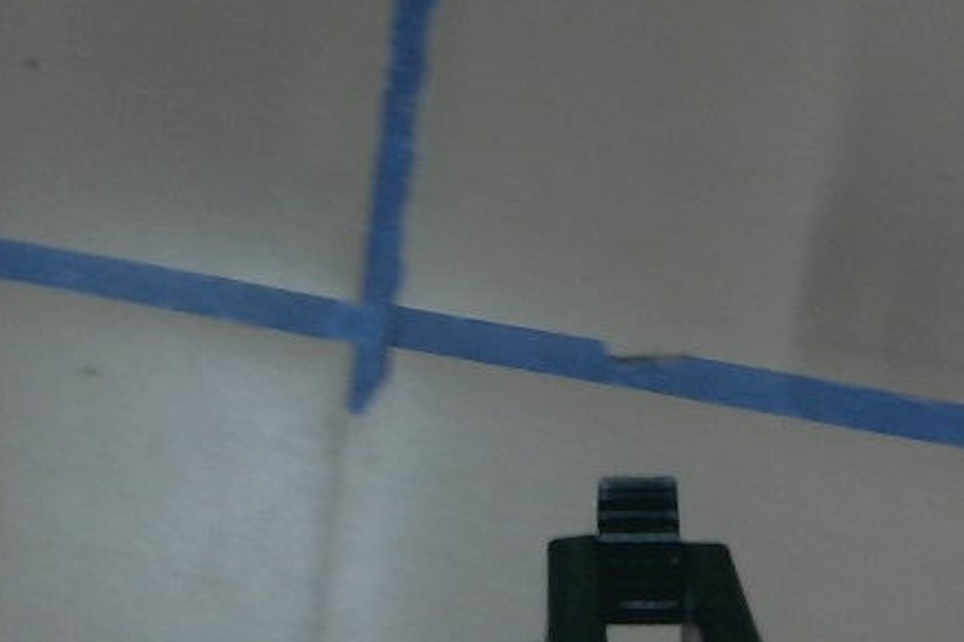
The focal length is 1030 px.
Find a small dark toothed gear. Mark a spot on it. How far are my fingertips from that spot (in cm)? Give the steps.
Where the fingertips would meet: pixel (638, 607), depth ≈ 16.0 cm
Small dark toothed gear: pixel (638, 503), depth ≈ 16.0 cm
Forward = object depth − fingertip depth = 16.0 − 16.0 = 0.0 cm
Right of the fingertips ≈ 0.0 cm
Down from the fingertips ≈ -1.6 cm
Total distance = √(forward² + right² + down²) = √(0.0² + 0.0² + (-1.6)²) = 1.6 cm
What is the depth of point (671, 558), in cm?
15.4
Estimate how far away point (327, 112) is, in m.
0.244
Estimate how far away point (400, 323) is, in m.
0.247
